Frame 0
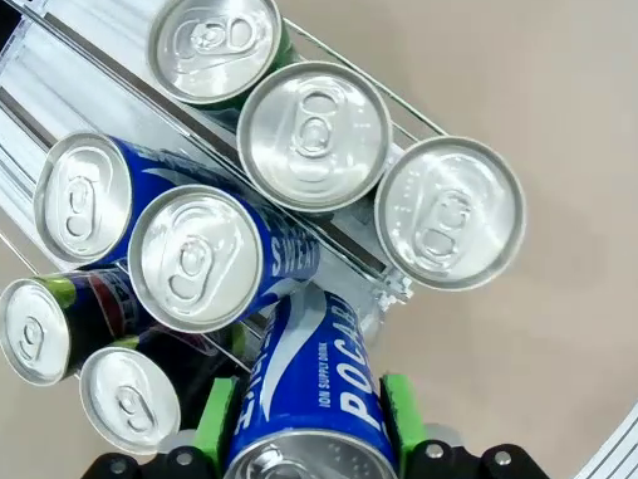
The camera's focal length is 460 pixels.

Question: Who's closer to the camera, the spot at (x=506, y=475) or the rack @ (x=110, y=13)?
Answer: spot at (x=506, y=475)

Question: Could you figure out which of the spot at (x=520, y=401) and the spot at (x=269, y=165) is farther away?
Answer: spot at (x=520, y=401)

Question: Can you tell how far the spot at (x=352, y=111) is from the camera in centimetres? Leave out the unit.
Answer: 15.1

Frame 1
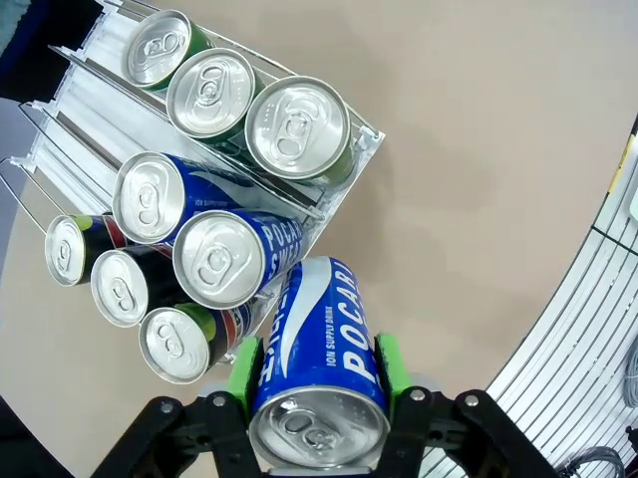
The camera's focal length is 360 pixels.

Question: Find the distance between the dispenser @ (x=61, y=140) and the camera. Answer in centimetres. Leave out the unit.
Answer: 34.1

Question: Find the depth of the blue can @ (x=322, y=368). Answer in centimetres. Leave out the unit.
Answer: 11.4

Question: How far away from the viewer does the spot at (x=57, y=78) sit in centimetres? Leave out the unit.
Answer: 32.4

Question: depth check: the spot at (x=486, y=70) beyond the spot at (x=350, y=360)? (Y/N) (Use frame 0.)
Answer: Y

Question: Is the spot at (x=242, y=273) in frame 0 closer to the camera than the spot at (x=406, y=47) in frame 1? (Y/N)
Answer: Y

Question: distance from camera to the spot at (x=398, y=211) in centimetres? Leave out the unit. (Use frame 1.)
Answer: 30.6

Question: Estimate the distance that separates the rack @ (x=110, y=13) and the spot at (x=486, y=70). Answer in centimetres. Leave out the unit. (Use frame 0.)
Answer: 27.7

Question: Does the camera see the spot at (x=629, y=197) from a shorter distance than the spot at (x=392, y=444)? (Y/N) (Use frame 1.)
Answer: N

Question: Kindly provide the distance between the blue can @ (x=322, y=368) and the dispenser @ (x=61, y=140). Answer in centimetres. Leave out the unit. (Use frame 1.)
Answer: 42.1

